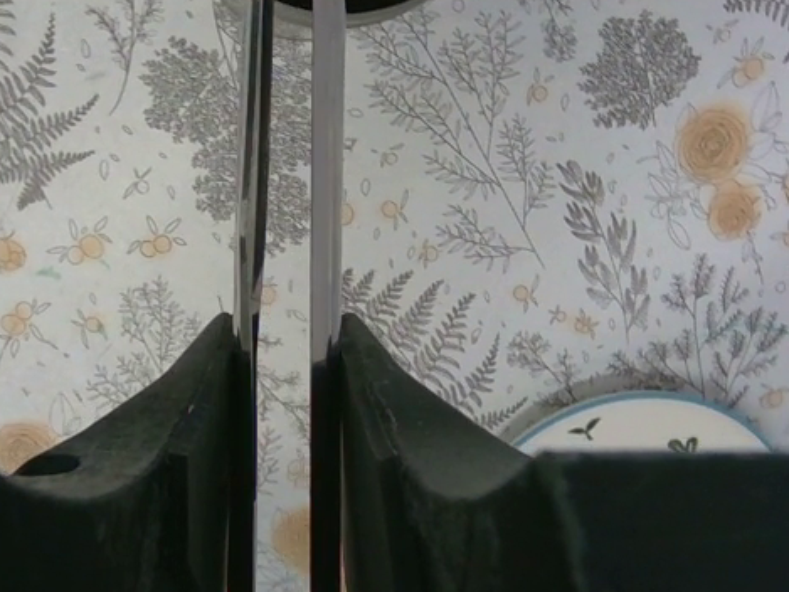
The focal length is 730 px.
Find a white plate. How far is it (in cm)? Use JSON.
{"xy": [633, 422], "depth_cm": 41.0}
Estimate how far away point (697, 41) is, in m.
0.372
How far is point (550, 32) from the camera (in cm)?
36.6
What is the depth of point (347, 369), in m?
0.111
